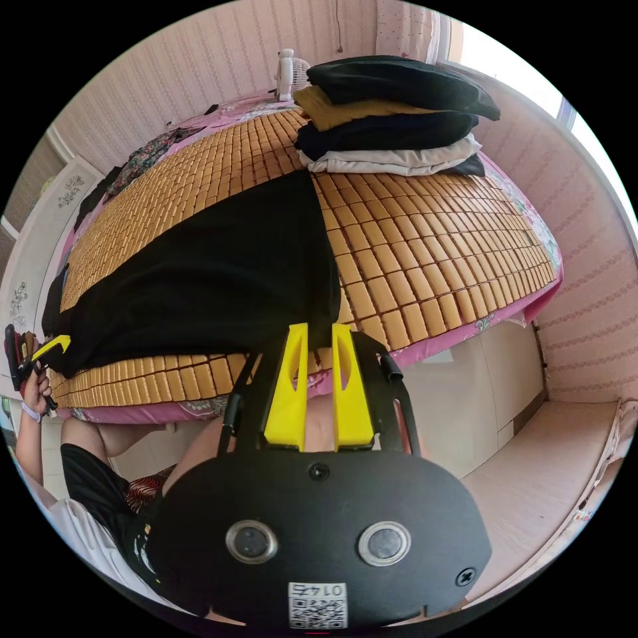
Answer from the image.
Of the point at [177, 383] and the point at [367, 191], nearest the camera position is the point at [177, 383].
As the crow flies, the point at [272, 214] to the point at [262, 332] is 6.2 inches.
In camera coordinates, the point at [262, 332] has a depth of 7.2 inches.
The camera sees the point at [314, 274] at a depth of 7.6 inches.
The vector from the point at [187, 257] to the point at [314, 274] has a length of 7.0 inches.
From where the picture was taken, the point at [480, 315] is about 6.8 inches away.
